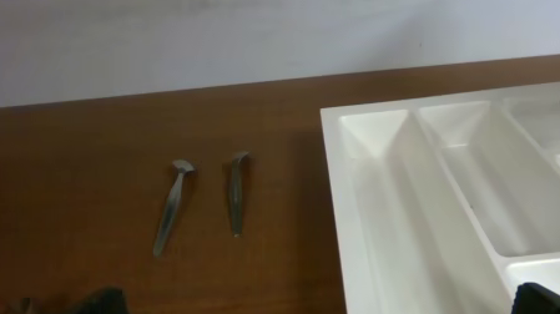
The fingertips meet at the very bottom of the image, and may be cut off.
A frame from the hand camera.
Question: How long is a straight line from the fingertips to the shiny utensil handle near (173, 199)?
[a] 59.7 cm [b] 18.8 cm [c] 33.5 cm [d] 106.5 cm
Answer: c

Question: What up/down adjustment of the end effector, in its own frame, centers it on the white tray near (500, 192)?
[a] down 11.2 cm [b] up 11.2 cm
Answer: a

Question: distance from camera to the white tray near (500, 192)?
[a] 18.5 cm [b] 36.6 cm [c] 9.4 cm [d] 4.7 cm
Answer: b

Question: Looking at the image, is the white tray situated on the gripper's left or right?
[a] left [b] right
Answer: b

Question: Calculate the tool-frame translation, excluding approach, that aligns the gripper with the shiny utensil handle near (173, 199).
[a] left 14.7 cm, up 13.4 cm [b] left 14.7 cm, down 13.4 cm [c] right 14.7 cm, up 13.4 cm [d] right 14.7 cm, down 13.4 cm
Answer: b

